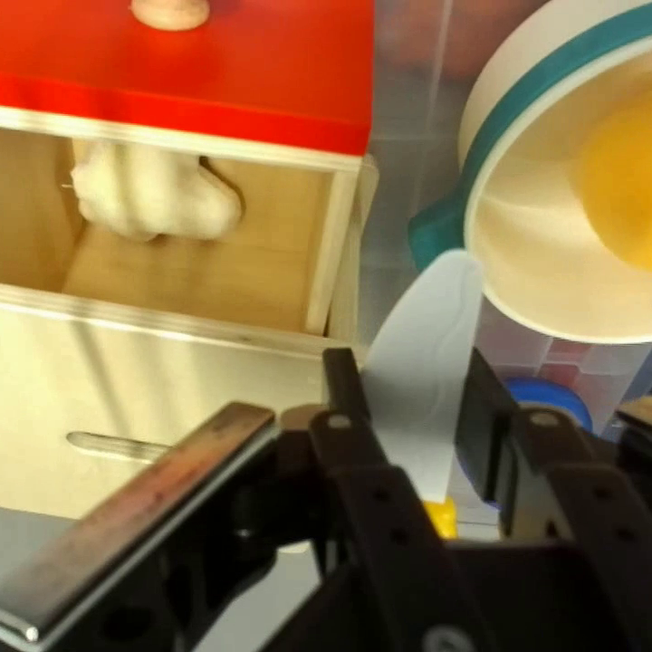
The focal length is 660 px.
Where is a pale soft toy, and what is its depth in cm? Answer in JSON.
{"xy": [150, 193], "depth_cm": 24.7}
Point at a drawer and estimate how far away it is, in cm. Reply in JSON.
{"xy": [78, 378], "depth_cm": 22.0}
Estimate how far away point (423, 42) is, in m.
0.241
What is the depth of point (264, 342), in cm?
19.6
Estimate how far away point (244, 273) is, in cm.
28.5
